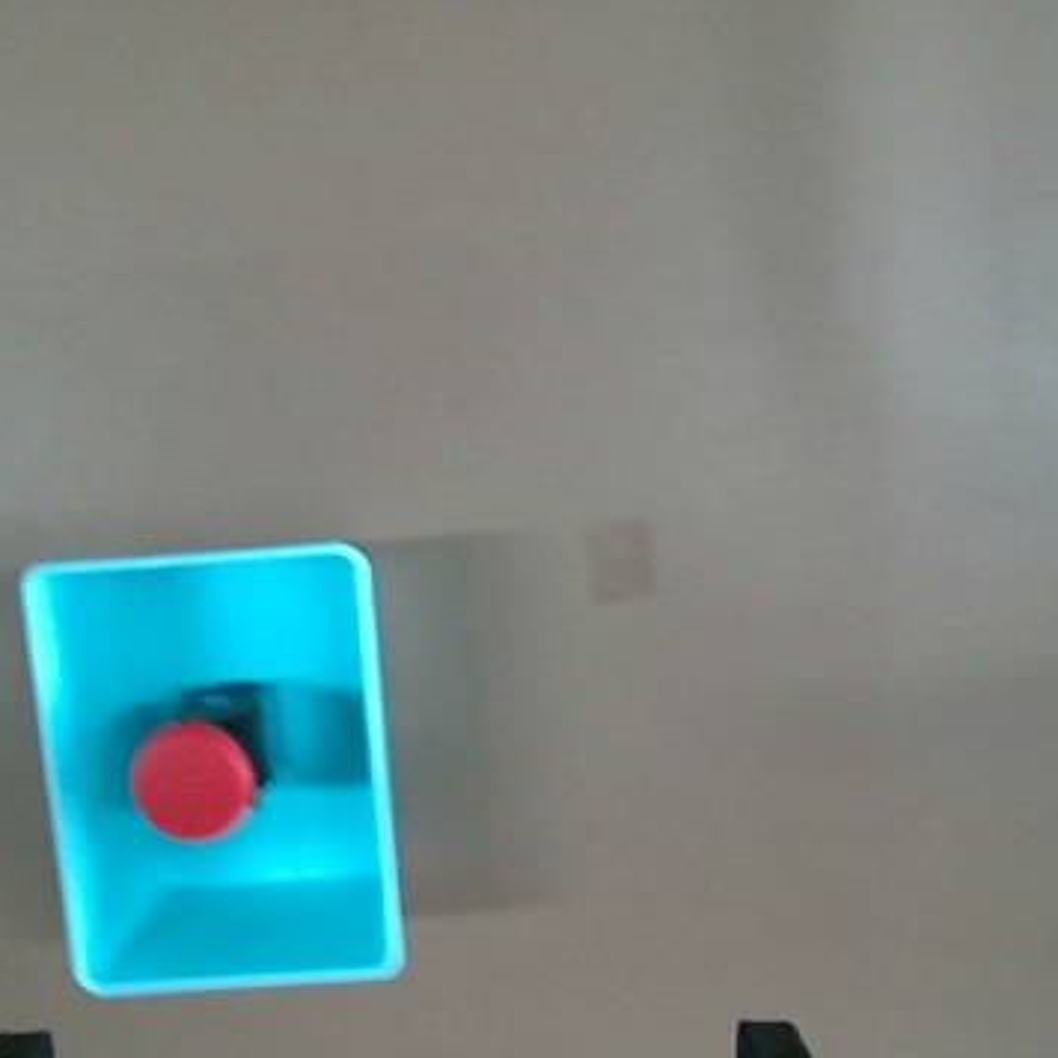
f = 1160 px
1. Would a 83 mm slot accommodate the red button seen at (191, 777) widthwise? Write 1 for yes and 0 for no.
1
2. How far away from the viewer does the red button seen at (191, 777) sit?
363 mm.
